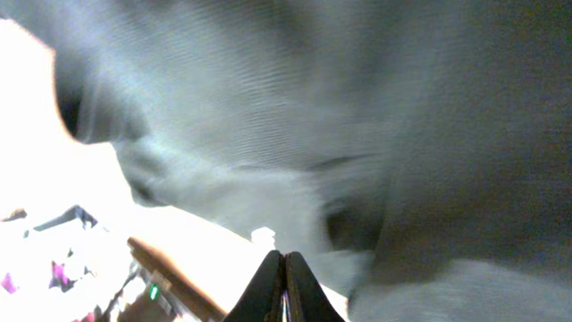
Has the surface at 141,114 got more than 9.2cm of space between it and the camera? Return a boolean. True
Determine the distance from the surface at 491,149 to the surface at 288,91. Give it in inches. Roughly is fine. 3in
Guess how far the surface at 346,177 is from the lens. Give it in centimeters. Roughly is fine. 12cm
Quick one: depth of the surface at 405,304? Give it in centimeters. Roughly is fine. 14cm
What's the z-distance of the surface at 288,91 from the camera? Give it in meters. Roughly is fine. 0.11m
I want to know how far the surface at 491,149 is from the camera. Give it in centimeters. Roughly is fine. 8cm
